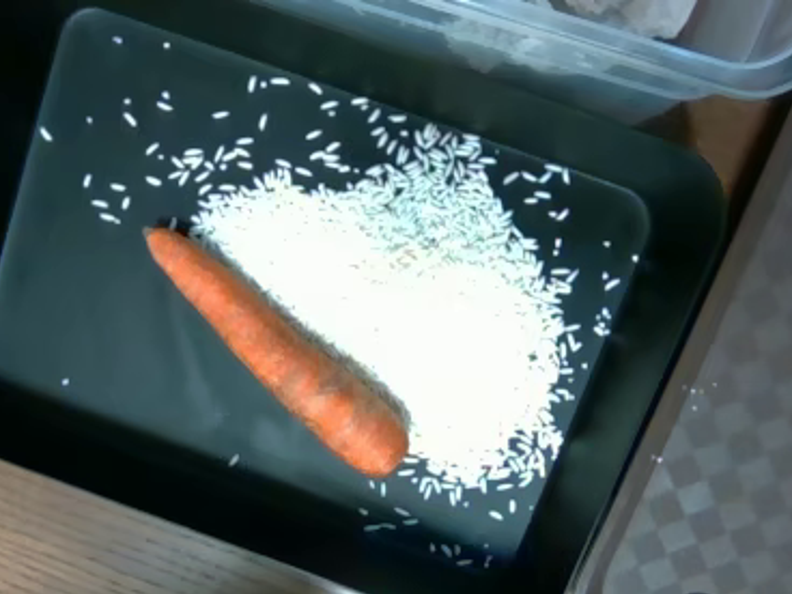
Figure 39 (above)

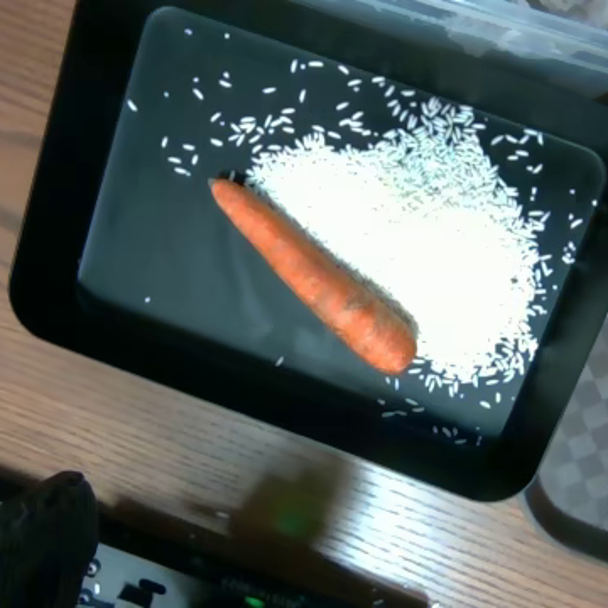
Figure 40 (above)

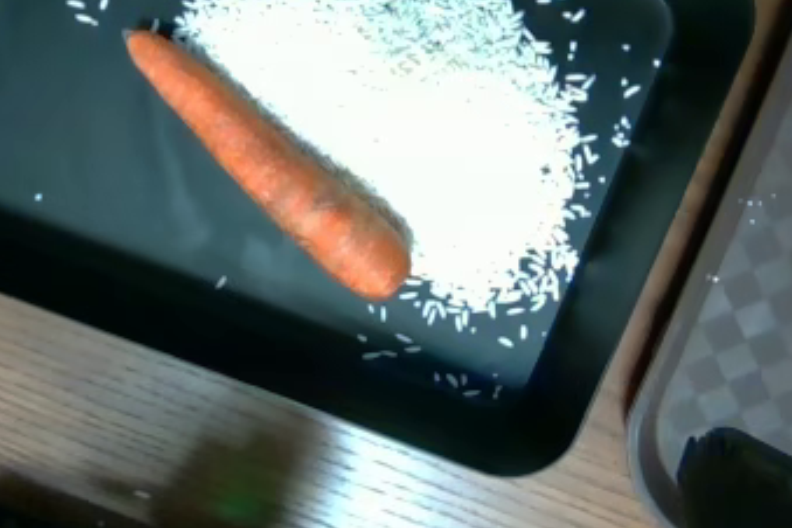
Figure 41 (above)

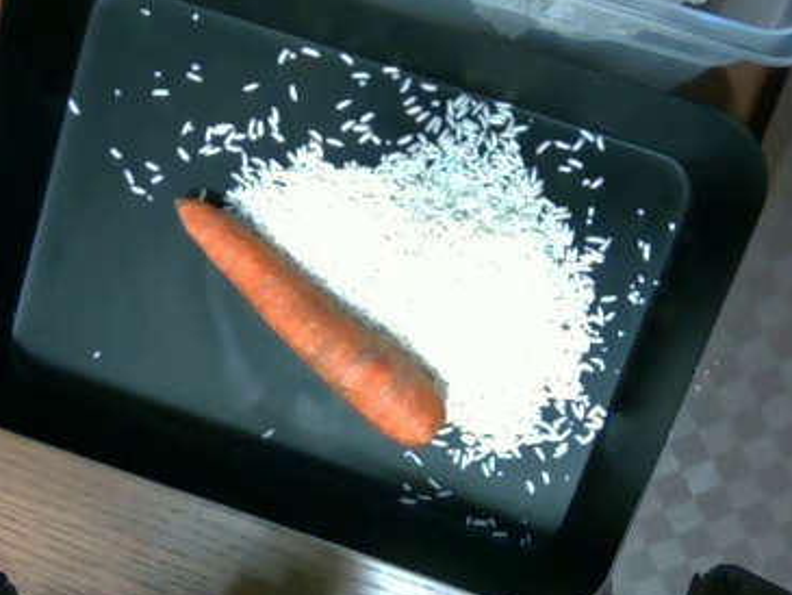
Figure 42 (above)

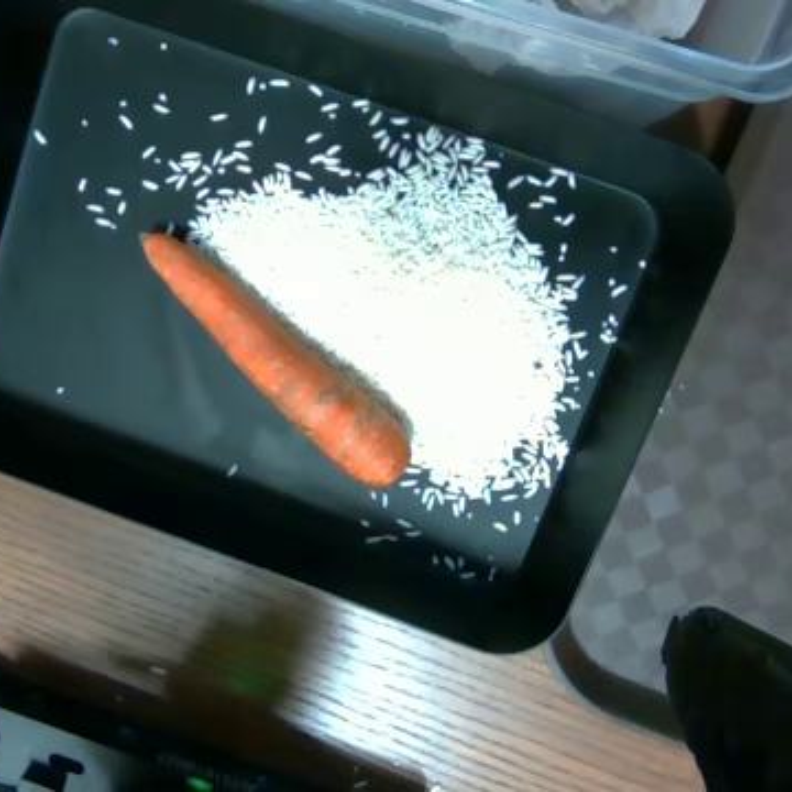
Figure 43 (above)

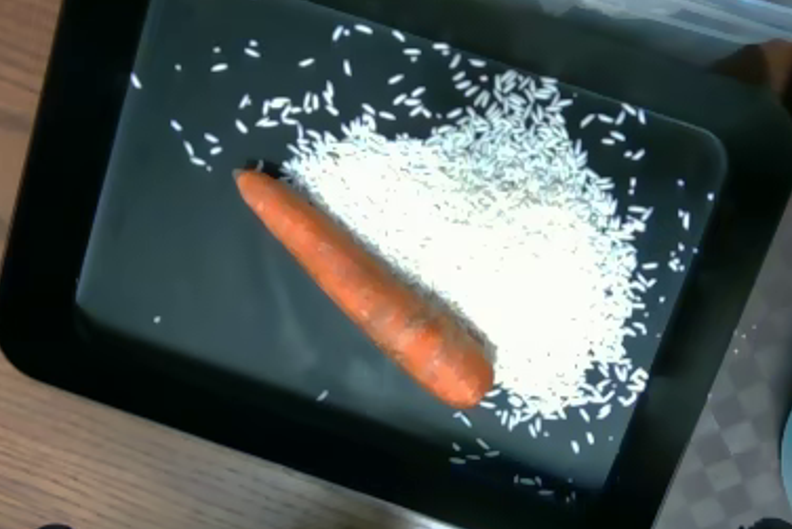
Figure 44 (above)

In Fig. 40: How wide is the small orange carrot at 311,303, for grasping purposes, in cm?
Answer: 2.5
